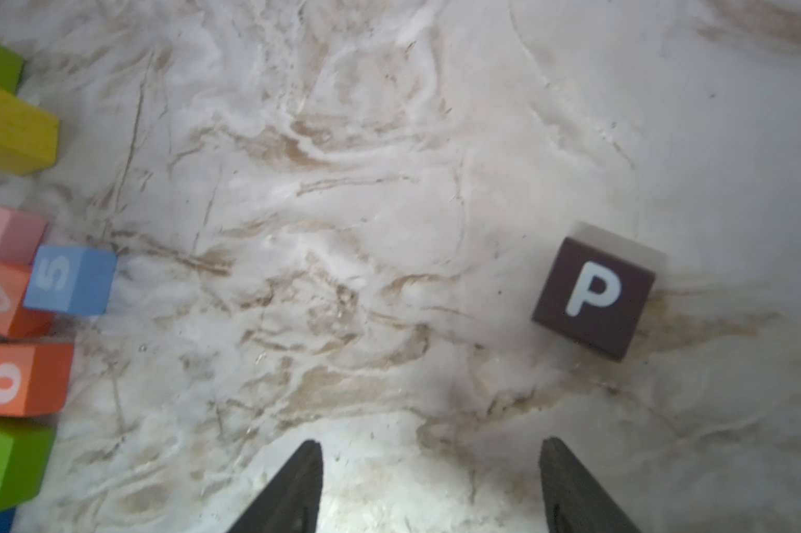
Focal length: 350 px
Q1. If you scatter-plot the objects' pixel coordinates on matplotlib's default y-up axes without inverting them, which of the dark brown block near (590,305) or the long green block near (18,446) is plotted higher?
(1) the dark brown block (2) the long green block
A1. (2) the long green block

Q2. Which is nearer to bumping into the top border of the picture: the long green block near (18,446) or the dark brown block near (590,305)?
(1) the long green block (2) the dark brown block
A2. (2) the dark brown block

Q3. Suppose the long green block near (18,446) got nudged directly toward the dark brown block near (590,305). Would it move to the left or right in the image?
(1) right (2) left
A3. (1) right

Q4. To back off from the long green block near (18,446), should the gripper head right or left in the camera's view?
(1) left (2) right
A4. (2) right

